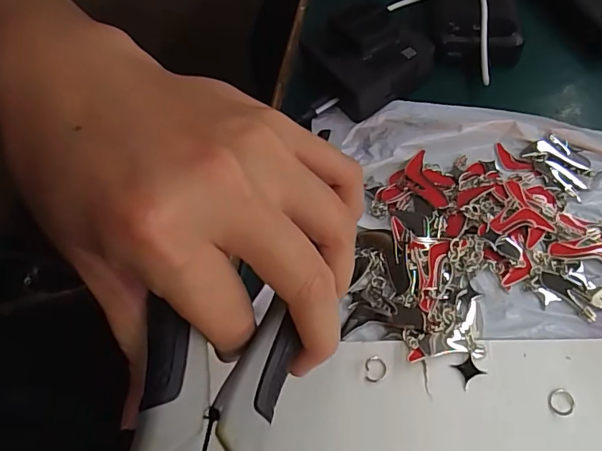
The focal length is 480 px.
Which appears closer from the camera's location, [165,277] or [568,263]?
[165,277]

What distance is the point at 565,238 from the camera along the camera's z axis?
0.275 m

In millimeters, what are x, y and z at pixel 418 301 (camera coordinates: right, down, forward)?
(67, 42, 270)

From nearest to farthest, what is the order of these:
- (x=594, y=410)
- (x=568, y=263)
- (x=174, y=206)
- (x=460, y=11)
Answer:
(x=174, y=206) < (x=594, y=410) < (x=568, y=263) < (x=460, y=11)

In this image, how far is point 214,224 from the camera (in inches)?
5.91

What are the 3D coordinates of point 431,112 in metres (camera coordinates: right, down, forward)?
(0.096, -0.084, 0.340)

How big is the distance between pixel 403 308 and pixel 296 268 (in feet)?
0.437

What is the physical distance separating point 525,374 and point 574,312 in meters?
0.047

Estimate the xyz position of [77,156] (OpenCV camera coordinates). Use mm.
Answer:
(-64, -22, 158)

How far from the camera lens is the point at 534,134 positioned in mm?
312

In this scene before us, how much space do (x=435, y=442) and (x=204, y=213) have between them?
0.172 metres

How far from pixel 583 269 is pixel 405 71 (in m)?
0.181

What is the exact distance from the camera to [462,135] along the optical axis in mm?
312

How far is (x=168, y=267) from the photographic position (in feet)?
0.483

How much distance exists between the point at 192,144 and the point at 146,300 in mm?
55

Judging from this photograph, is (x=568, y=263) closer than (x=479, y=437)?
No

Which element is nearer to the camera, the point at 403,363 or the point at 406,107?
the point at 403,363

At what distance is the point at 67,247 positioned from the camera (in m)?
0.169

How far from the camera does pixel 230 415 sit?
162 mm

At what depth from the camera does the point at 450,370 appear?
254mm

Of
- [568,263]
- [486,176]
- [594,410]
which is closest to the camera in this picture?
[594,410]

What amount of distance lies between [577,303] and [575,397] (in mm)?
51

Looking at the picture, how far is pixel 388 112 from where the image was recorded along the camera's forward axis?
34.6 cm
